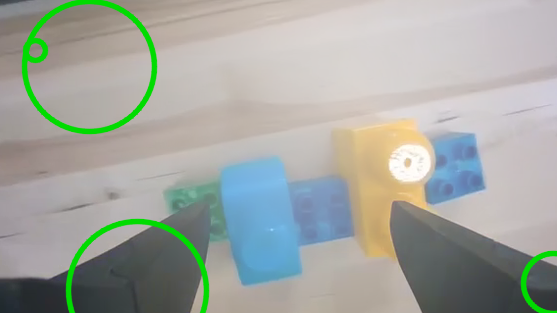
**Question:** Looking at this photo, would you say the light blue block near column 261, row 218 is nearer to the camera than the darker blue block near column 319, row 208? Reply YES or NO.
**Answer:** YES

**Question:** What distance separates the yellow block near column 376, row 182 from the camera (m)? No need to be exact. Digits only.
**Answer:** 0.15

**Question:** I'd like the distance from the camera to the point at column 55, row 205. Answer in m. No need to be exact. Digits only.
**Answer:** 0.18

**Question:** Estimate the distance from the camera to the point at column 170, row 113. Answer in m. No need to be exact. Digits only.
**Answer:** 0.18

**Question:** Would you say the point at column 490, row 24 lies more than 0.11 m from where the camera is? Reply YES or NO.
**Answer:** YES

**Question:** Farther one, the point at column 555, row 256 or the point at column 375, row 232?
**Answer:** point at column 555, row 256

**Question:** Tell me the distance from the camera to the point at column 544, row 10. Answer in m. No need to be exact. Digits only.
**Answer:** 0.19

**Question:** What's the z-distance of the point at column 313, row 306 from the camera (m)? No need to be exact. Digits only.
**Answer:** 0.20

